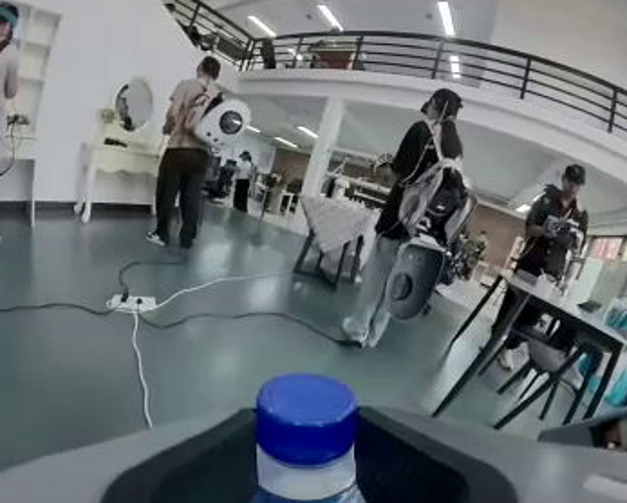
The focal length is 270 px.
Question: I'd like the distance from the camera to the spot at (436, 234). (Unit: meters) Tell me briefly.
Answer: Roughly 1.47 m from the viewpoint.

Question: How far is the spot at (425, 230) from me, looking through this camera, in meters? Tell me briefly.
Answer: Somewhere near 1.47 m.

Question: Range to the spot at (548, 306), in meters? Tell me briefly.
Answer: Its depth is about 0.90 m.

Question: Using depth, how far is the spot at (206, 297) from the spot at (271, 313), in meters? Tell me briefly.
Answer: Around 0.42 m, point to point.

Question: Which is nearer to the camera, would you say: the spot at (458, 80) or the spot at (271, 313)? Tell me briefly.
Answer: The spot at (271, 313), it seems.

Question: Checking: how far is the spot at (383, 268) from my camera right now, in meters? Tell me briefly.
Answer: Looks like 1.53 m.

